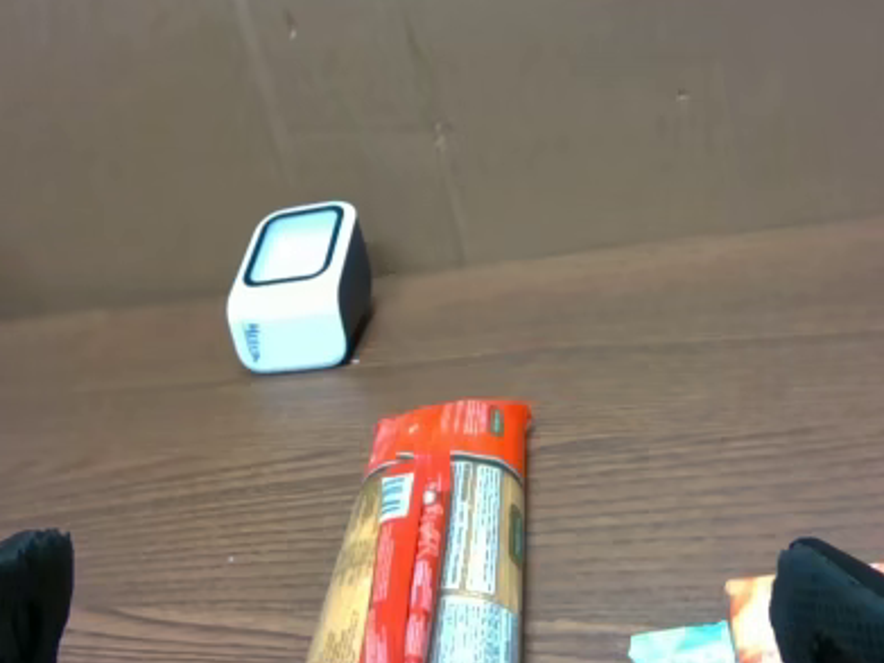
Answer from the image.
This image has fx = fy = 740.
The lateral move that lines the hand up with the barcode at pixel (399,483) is 0.013 meters to the left.
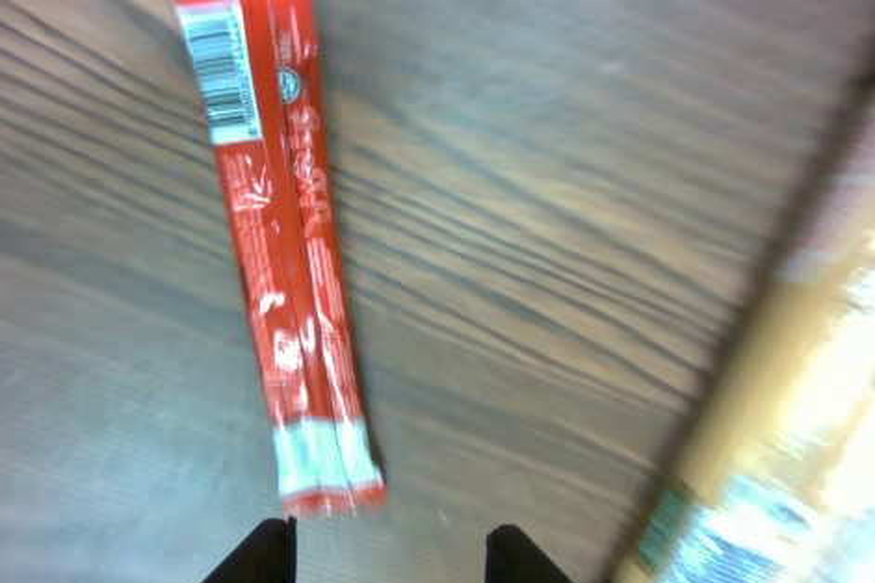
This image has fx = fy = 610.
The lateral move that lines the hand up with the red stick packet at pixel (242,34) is 0.039 meters to the left.
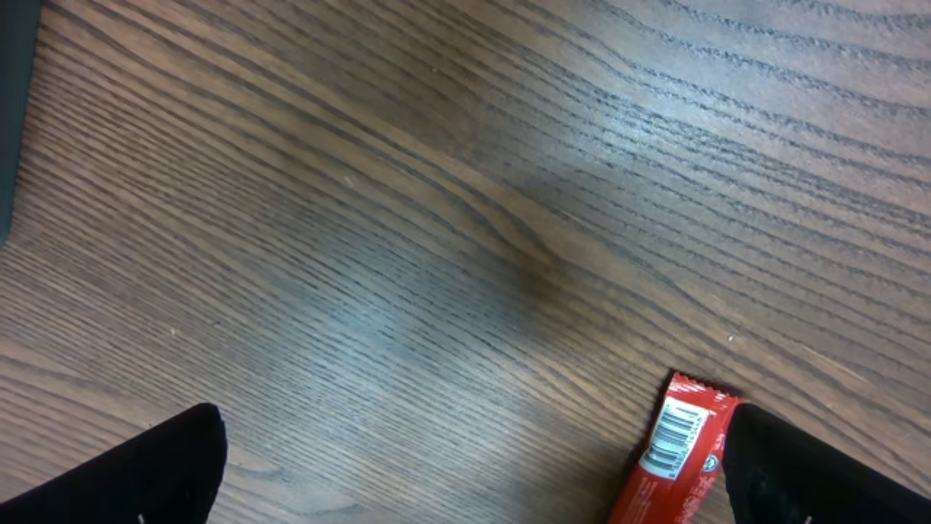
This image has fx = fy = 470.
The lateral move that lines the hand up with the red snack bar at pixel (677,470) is 0.087 meters to the right.
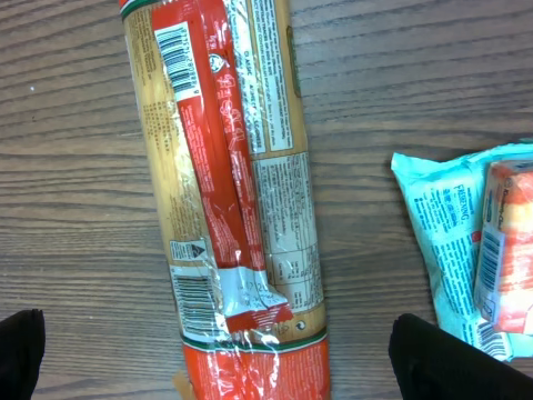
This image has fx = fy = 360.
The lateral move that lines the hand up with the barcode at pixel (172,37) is 0.022 meters to the left.
